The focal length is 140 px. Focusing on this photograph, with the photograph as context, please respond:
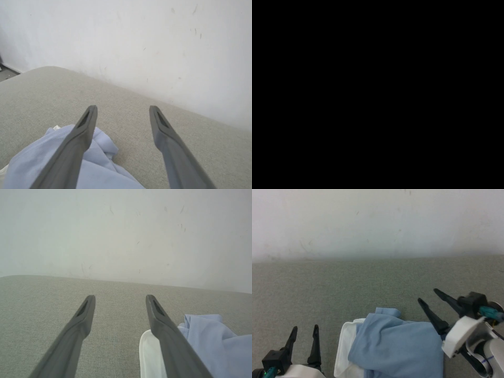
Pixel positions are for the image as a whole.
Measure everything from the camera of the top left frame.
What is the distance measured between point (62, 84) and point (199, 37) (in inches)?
18.26

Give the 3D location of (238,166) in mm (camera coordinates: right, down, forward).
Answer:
(221, 140, 264)

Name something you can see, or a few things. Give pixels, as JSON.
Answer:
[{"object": "garment", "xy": [102, 170]}]

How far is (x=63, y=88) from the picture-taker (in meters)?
0.434

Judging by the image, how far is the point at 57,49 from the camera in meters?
0.880

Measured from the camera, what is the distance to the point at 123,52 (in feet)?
1.995

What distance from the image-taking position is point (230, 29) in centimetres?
37.0

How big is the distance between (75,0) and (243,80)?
0.727 m

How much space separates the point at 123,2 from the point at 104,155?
1.673ft

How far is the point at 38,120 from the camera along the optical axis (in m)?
0.319

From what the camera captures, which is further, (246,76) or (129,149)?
(246,76)

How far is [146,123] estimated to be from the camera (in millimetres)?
339

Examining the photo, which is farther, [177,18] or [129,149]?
[177,18]

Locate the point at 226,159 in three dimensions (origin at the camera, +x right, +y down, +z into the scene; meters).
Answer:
(0.203, 0.131, 0.274)

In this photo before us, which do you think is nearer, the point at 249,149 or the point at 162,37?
the point at 249,149

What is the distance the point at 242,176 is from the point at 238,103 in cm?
29.1

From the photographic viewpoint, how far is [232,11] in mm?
348

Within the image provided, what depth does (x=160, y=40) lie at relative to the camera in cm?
49.1
